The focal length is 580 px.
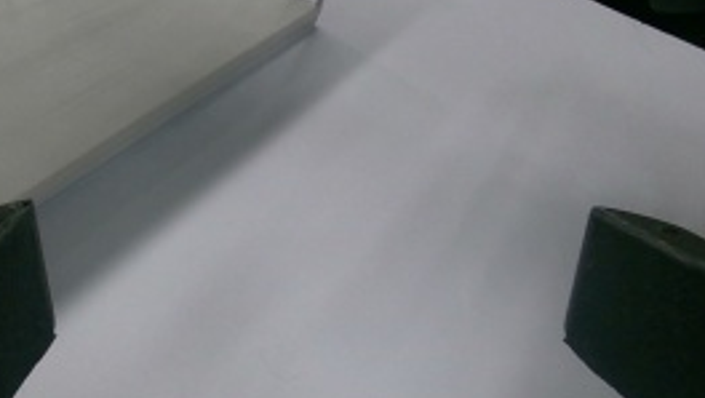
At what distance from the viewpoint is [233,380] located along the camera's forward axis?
20.4 cm

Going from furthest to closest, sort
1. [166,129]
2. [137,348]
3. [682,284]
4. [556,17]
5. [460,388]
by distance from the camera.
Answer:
[556,17] > [166,129] > [460,388] > [137,348] > [682,284]

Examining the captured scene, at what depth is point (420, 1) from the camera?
442mm

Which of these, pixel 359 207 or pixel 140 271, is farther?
pixel 359 207

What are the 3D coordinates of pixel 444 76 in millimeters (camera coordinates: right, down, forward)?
(56, -77, 384)

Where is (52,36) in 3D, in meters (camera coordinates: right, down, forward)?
(-0.152, -0.083, 0.281)

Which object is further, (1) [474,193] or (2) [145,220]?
(1) [474,193]

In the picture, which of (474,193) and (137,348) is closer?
(137,348)

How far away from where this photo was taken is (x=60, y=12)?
0.971ft

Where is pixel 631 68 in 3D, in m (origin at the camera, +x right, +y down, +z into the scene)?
(0.198, -0.093, 0.458)

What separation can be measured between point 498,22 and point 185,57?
0.25 m

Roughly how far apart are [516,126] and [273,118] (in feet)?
0.49

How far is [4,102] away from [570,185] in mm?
294

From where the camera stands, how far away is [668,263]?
8.1cm

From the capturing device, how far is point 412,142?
329 millimetres

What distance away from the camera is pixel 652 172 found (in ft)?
1.23

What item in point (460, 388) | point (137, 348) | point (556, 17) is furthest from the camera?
point (556, 17)

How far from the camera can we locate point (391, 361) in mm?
230

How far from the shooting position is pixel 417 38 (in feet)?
1.33

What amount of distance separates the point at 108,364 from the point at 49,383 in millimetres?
20

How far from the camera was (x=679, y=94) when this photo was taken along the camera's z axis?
1.470 ft

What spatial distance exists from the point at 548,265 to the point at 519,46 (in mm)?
199

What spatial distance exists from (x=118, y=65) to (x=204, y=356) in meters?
0.16
